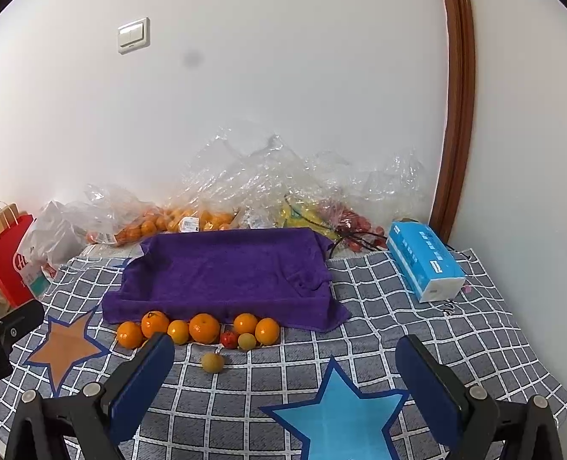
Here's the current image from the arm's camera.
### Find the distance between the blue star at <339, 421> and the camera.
22.2 centimetres

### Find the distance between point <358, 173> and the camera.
61.0 centimetres

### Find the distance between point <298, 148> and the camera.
60.1 centimetres

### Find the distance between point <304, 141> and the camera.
59.3 centimetres

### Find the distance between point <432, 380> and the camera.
6.7 centimetres

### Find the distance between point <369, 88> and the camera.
53.0 centimetres

